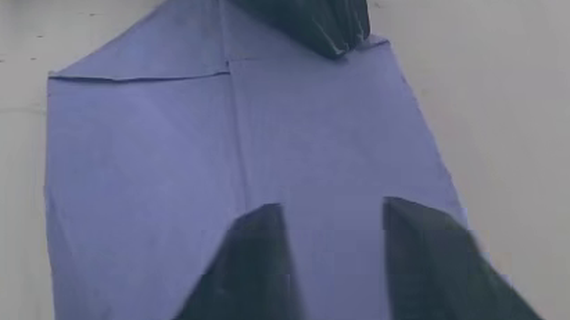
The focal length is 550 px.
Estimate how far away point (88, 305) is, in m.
0.093
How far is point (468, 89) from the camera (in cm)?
13.7
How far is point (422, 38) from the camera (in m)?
0.145
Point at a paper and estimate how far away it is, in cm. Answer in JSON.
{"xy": [201, 118], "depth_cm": 11.9}
